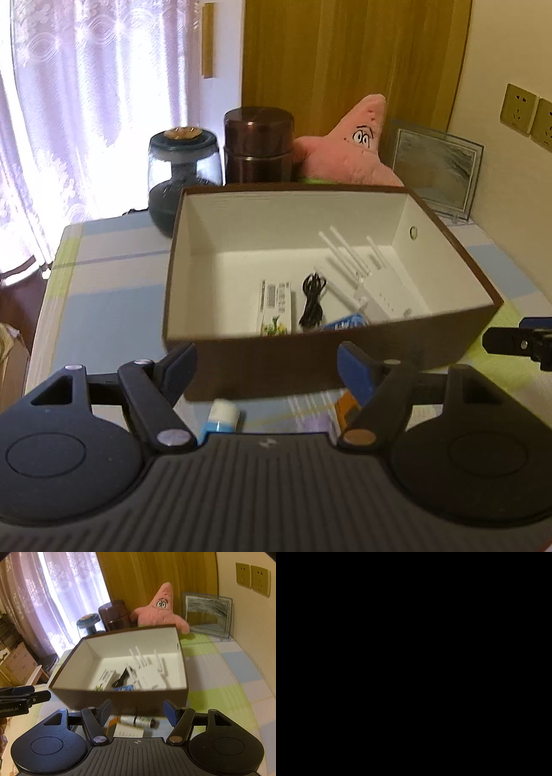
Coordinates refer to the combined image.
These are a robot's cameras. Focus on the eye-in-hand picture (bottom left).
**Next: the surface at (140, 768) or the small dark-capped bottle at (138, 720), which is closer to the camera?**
That would be the surface at (140, 768).

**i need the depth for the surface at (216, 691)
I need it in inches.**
It's 12.1 in away.

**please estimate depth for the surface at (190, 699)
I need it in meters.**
Maybe 0.316 m.

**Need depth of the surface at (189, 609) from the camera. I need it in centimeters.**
I'd say 47.3 cm.

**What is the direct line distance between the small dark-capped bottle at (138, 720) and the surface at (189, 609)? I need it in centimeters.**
Just about 47.5 cm.

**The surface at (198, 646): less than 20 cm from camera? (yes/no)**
No

